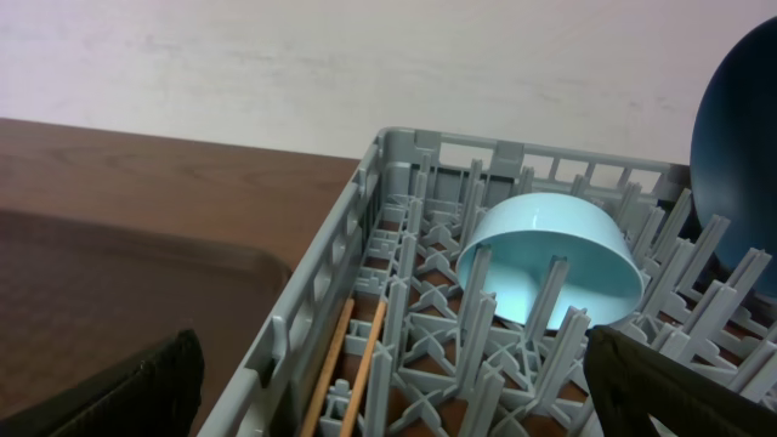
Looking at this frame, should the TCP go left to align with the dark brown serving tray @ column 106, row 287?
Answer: yes
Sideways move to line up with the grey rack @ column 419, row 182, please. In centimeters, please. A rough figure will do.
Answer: right: 4 cm
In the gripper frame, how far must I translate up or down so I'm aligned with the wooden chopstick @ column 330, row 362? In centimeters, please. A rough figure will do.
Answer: down: 13 cm
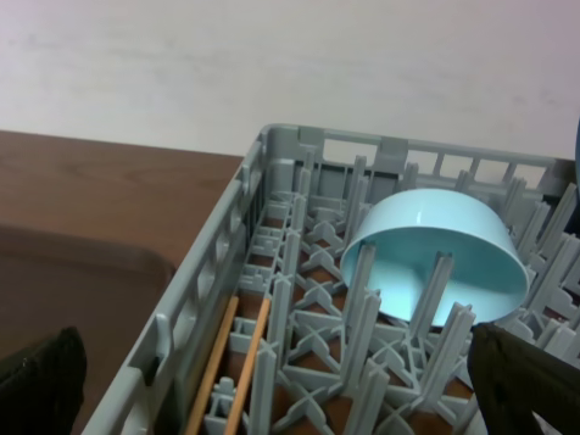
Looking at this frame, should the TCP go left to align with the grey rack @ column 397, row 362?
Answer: no
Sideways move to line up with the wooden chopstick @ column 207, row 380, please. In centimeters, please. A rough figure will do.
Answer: left: 4 cm
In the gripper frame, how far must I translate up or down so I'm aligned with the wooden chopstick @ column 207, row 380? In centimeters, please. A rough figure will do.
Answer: down: 13 cm
